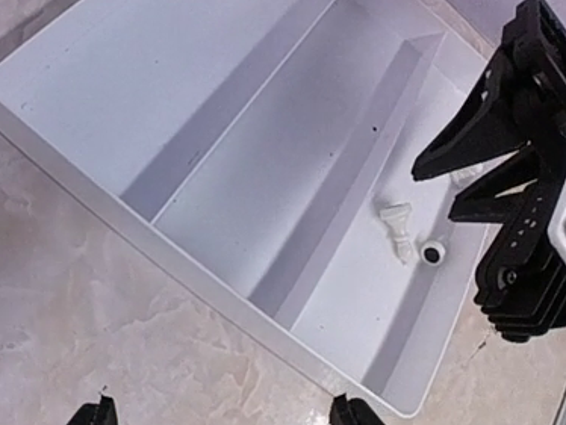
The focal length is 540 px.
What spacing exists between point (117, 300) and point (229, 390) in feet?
0.23

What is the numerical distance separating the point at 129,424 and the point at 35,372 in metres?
0.05

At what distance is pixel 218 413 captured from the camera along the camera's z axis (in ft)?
0.81

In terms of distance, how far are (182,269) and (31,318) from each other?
74 millimetres

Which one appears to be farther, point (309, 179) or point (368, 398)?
point (309, 179)

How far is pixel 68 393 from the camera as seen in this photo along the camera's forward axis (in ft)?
0.72

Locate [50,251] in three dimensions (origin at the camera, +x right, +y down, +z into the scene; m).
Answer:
(-0.109, 0.020, 0.236)

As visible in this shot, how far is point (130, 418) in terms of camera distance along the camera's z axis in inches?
8.98

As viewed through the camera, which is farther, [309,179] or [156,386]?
[309,179]

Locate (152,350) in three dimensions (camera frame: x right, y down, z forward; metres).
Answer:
(-0.061, 0.066, 0.243)

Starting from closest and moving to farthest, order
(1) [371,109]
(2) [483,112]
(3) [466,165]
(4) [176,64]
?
(2) [483,112] < (3) [466,165] < (4) [176,64] < (1) [371,109]

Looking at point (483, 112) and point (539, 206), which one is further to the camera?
point (483, 112)

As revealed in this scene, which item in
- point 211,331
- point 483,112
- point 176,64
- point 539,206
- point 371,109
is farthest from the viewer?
point 371,109

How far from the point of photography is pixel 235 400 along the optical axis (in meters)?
0.25

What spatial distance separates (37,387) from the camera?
21.3 centimetres

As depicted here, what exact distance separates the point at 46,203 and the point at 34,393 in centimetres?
9.2

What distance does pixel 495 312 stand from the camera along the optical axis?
6.62 inches

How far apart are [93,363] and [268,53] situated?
0.708 feet

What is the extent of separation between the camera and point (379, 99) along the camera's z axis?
36.1cm

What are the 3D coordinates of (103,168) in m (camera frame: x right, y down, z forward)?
(-0.091, -0.022, 0.260)

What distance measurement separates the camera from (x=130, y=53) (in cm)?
28.9

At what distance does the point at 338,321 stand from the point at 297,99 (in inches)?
5.41

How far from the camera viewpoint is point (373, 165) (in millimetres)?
338
